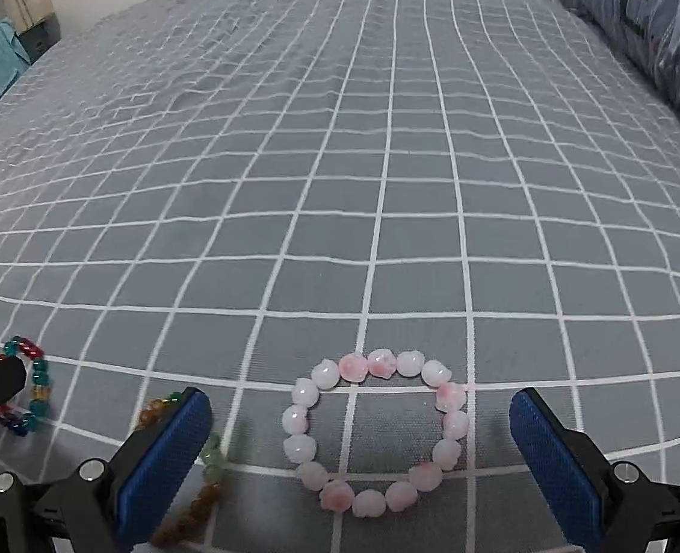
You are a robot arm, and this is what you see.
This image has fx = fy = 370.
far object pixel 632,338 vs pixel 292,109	pixel 292,109
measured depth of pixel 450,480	12.0 cm
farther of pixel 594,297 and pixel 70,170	pixel 70,170
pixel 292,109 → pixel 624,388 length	33.7 cm
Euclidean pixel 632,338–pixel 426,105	26.7 cm
